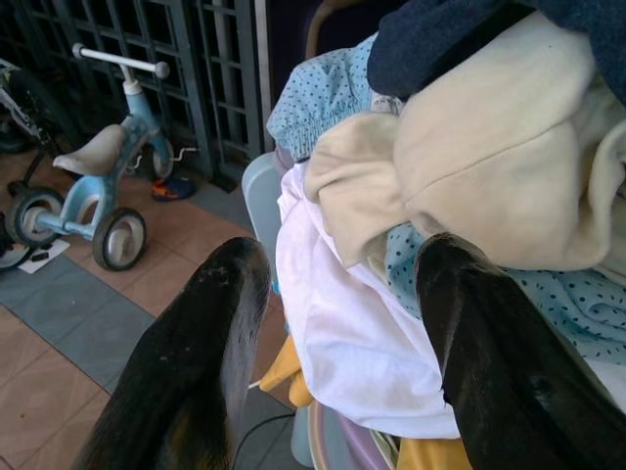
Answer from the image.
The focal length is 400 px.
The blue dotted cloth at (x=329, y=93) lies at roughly 283mm from the camera.
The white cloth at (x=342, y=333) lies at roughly 232mm from the camera.
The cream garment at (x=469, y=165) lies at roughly 138mm from the camera.
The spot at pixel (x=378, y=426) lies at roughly 228mm from the camera.
